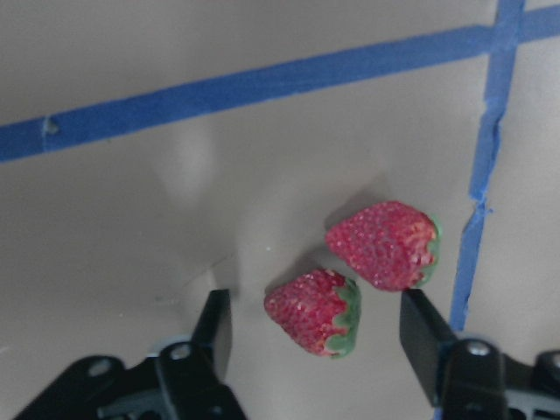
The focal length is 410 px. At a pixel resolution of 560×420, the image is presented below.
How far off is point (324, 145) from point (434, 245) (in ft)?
0.162

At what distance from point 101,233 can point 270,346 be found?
90mm

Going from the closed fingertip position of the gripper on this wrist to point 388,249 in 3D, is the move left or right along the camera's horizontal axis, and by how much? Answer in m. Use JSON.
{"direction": "right", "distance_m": 0.022}

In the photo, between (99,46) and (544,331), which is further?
(544,331)

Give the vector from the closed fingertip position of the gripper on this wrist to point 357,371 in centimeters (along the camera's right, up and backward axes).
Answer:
(2.5, -4.5, -5.0)

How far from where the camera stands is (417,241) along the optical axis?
13.4 cm

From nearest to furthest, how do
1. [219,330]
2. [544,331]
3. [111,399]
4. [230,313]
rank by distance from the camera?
1. [111,399]
2. [219,330]
3. [230,313]
4. [544,331]

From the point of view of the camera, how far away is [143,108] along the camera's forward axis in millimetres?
112

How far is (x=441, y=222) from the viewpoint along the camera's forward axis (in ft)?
0.545

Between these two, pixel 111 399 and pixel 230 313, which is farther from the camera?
pixel 230 313

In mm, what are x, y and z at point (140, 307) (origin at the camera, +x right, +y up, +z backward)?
(-54, -36, -151)

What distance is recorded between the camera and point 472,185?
15.9cm

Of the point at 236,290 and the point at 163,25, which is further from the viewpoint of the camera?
the point at 236,290

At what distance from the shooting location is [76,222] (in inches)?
4.95

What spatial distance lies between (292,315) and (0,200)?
0.098 metres

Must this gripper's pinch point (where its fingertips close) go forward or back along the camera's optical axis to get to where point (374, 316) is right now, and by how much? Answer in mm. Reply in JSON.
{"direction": "forward", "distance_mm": 29}

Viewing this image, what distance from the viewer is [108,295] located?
0.144 meters

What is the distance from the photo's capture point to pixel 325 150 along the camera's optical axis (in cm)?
13.4

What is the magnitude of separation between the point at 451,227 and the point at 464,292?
4.5cm

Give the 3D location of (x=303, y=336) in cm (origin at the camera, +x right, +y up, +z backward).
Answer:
(0.6, -4.5, -14.4)

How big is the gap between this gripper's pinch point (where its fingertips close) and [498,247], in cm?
8.9

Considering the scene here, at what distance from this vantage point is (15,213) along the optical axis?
11.9 cm

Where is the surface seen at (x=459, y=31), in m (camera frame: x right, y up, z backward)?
(0.052, 0.053, -0.123)

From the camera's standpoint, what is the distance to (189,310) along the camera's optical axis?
0.157 metres

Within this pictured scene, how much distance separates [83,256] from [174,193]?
0.037 meters

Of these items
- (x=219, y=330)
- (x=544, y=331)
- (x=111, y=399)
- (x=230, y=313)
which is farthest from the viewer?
(x=544, y=331)
